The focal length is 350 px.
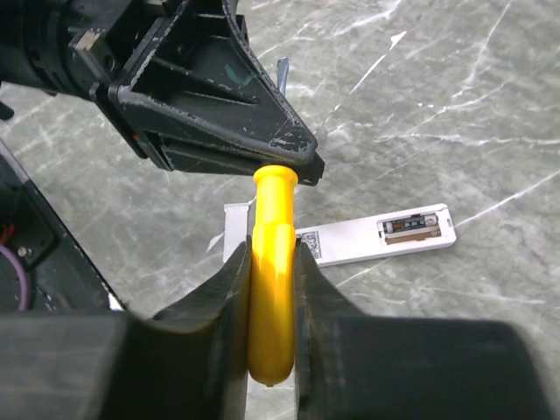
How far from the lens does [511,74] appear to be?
33.7 cm

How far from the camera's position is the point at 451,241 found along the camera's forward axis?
284 mm

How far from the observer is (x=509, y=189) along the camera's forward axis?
304mm

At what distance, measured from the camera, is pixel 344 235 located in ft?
1.01

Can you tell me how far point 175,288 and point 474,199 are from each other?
302 mm

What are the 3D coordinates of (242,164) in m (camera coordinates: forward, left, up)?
(0.159, 0.020, 0.020)

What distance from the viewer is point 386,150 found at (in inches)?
13.57

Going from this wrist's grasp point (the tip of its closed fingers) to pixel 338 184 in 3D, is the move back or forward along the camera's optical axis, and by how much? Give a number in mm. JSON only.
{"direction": "forward", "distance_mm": 197}

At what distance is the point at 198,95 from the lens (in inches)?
6.00

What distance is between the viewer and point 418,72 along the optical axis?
363 mm

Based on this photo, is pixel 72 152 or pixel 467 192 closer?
pixel 467 192

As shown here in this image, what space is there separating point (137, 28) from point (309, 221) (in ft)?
0.75

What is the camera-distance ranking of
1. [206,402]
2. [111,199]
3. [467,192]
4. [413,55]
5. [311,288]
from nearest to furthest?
[206,402], [311,288], [467,192], [413,55], [111,199]

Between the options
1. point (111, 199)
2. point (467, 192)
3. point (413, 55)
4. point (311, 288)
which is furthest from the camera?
point (111, 199)

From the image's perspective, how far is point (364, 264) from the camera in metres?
0.32

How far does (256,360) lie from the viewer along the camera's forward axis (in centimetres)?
11.1

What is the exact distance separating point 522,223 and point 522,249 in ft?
0.08

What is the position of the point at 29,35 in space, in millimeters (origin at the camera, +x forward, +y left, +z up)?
(169, 127, 86)

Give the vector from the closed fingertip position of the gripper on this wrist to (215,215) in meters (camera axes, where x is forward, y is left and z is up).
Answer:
(0.220, 0.070, 0.010)

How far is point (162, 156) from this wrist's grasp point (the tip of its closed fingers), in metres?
0.08

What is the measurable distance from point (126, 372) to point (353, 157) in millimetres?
332

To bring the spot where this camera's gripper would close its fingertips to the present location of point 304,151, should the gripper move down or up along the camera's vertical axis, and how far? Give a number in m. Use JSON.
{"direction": "up", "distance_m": 0.041}

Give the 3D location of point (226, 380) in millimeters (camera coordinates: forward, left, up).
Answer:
(75, 13, -38)

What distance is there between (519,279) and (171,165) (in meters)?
0.28

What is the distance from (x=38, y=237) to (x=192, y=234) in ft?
0.66

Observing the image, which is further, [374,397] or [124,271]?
[124,271]

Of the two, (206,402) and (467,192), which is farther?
(467,192)
